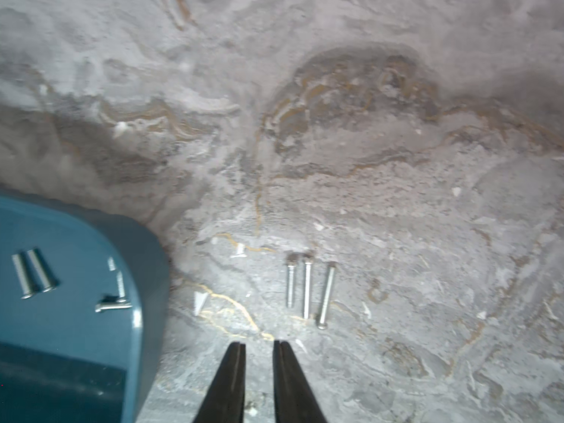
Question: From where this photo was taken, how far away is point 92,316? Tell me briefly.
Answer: About 18.4 cm.

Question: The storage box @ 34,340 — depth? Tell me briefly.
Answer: Estimated at 18.6 cm.

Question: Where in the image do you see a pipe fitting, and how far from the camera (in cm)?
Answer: I'd need a view that shows the pipe fitting, and this one doesn't.

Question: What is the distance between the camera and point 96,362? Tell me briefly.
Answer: The depth is 18.9 cm.

